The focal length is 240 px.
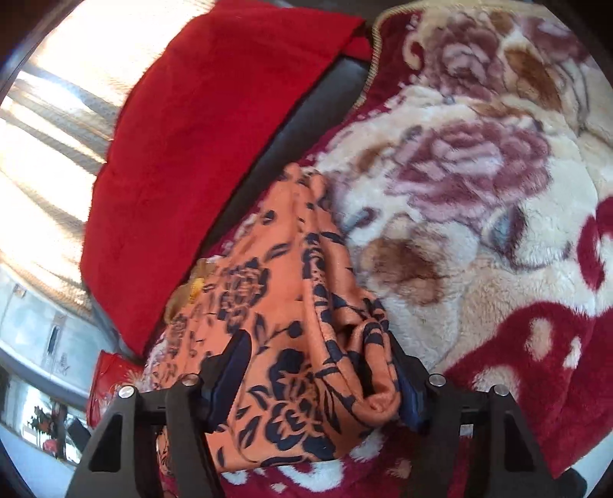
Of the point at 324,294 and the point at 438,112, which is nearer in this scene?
the point at 324,294

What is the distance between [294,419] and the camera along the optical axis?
0.121 meters

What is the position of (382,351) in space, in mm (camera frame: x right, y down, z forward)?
(30, 34, 91)

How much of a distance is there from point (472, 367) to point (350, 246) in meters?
0.127

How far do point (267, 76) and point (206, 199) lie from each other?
0.299 meters

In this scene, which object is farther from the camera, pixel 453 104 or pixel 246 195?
pixel 246 195

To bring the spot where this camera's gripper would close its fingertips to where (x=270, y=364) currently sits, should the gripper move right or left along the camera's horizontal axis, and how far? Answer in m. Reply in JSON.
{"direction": "left", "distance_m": 0.028}

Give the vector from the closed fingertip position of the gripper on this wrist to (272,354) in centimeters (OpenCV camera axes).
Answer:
(-2.7, 2.1, 2.1)

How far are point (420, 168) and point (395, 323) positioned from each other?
0.422 ft

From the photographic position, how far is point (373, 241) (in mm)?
169

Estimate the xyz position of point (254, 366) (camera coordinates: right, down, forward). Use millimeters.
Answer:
(-40, 71, 157)

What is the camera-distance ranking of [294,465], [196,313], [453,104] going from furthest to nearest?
1. [196,313]
2. [453,104]
3. [294,465]

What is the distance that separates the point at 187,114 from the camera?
1.302 ft

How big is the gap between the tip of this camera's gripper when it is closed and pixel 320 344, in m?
0.034

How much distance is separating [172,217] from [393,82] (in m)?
0.555

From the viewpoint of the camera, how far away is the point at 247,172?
0.434m

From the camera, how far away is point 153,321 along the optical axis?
0.631m

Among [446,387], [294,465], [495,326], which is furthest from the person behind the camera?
[294,465]

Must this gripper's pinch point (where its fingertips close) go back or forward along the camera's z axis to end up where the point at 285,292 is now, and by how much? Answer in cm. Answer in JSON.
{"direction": "forward", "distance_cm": 4.1}

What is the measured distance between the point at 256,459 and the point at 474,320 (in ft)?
0.526

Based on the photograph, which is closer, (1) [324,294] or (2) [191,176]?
(1) [324,294]

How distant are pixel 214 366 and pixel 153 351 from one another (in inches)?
24.78

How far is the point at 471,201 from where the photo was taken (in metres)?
0.124

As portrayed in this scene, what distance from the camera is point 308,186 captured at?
0.208m

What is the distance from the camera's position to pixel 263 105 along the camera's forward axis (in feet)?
1.235

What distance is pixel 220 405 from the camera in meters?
0.072

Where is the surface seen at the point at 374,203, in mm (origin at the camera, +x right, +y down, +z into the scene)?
(53, -54, 186)
